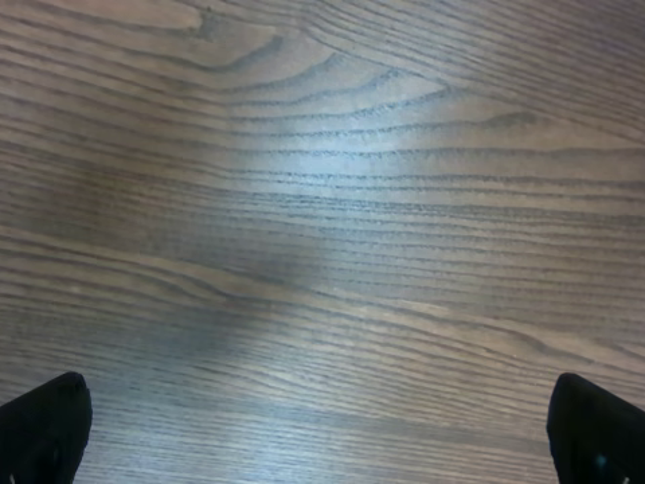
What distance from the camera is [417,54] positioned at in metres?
0.229

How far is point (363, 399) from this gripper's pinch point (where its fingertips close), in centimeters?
17.2

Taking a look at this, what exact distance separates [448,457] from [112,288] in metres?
0.222

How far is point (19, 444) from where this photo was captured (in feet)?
0.237

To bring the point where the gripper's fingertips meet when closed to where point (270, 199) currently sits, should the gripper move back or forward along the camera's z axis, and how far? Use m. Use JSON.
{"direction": "forward", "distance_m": 0.132}

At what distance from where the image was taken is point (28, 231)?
0.209 meters

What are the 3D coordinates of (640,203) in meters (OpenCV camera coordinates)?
(0.193, -0.023, 0.268)

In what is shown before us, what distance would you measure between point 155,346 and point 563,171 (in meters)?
0.249

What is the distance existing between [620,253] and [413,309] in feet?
0.448

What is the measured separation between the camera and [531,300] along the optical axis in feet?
0.868

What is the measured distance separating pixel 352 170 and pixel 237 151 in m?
0.061

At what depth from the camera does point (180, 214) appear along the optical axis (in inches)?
8.67

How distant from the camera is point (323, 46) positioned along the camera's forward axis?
220 millimetres

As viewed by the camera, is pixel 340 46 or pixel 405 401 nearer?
pixel 340 46

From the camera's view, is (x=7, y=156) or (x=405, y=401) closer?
(x=7, y=156)

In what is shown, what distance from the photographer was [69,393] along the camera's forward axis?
0.087 metres

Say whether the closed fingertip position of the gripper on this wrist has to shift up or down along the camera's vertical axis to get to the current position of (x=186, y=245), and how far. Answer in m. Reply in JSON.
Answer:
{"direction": "up", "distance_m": 0.032}

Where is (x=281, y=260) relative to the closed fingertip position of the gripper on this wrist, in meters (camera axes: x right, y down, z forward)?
(-0.019, -0.024, 0.138)

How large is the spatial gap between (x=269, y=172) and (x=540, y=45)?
165 millimetres

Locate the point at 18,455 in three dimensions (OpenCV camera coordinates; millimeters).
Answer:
(-52, 36, 72)

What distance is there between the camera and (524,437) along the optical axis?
27.9 cm

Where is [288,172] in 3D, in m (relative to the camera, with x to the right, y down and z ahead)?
(-0.018, -0.036, 0.227)

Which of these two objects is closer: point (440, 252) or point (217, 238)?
point (217, 238)

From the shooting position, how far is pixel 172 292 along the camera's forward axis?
0.740ft

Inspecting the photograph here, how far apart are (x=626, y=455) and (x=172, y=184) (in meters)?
0.203
